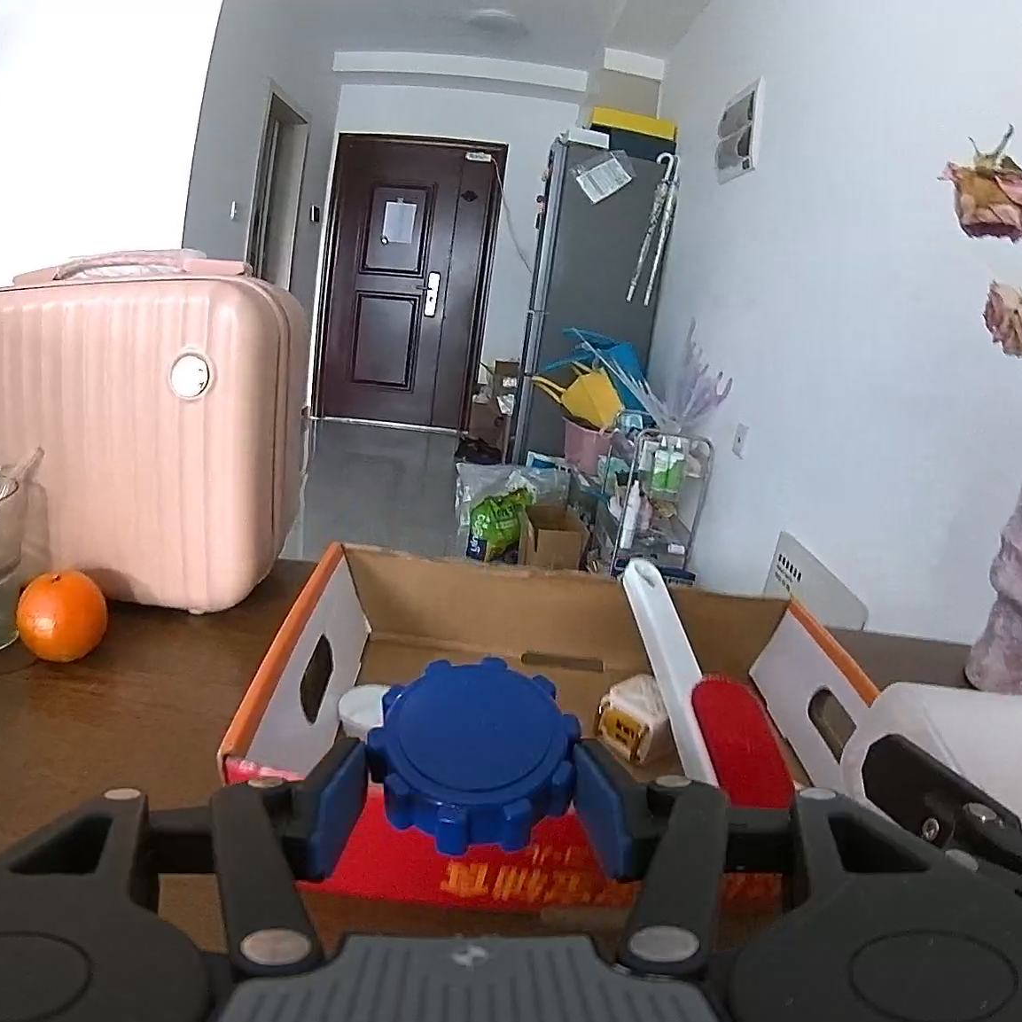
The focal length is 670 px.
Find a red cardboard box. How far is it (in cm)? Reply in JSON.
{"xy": [335, 648], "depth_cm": 38.0}
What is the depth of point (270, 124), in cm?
284.3
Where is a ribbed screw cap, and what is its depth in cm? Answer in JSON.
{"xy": [474, 752], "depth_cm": 14.7}
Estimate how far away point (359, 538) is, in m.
2.747
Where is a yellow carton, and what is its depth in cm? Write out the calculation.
Pixel: (632, 716)
Edges: (618, 683), (644, 764)
Apparent size = √((644 − 618)² + (764 − 683)²) = 85 px
Real size ≈ 5.0 cm
Depth = focal length × real size ÷ apparent size = 670 × 5.0 ÷ 85 = 39.4 cm
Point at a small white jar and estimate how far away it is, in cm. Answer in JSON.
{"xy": [359, 707], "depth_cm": 36.0}
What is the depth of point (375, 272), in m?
4.244
